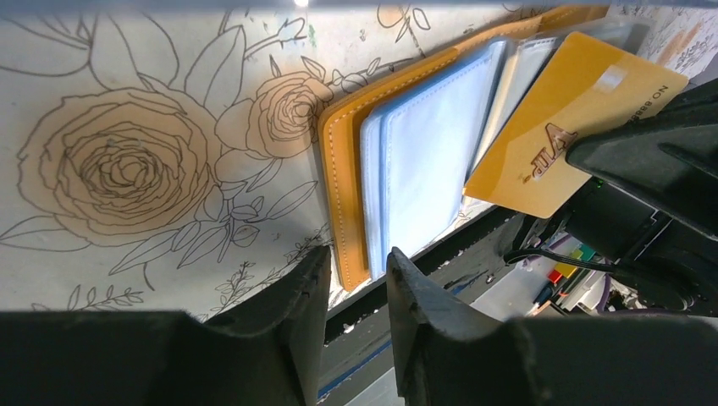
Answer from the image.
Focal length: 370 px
**Question:** As seen in the picture, which way should the gripper move horizontally to make room between itself and the gold card?
**Answer:** left

**Question:** Someone wants to drag the orange folding card holder at (342, 117) to the gold card. Do they drag it right or left in the picture?
**Answer:** right

